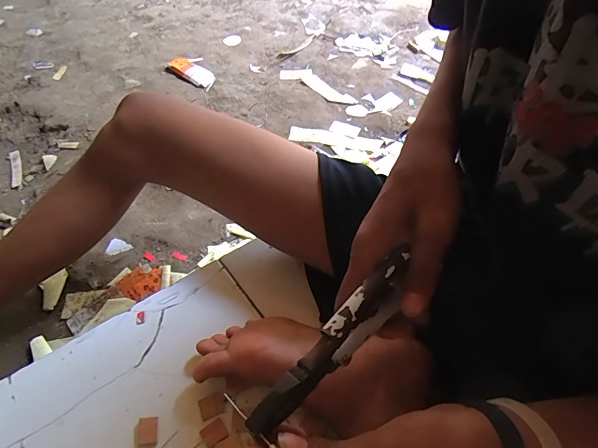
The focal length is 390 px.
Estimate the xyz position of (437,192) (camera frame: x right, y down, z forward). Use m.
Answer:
(0.094, -0.022, 0.275)

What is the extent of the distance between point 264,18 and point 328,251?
0.937 meters

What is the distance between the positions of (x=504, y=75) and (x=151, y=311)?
43.0 centimetres

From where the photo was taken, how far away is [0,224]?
728mm

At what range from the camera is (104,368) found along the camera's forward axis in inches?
16.86

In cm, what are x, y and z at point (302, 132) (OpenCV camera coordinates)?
(0.6, -19.5, 83.6)

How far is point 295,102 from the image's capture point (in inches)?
35.78

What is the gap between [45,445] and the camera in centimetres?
38.0

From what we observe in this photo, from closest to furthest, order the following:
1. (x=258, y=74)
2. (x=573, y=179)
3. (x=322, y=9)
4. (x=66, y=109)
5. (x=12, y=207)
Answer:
(x=573, y=179) < (x=12, y=207) < (x=66, y=109) < (x=258, y=74) < (x=322, y=9)

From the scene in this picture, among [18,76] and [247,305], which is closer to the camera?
[247,305]

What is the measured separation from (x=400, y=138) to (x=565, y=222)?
1.984 feet

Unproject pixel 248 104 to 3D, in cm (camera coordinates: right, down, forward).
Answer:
(-11.6, -27.5, 89.8)

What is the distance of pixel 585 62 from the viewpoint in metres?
0.208

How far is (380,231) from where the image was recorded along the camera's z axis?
283 mm

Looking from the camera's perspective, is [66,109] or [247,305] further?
[66,109]

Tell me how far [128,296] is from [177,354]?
0.207m

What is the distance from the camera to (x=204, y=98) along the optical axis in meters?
0.905

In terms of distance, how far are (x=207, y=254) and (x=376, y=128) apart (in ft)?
1.522

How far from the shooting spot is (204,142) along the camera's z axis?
0.460 m

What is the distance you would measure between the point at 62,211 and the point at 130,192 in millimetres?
90

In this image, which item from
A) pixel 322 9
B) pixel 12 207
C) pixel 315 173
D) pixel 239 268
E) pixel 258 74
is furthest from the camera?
pixel 322 9

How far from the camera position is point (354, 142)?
834mm
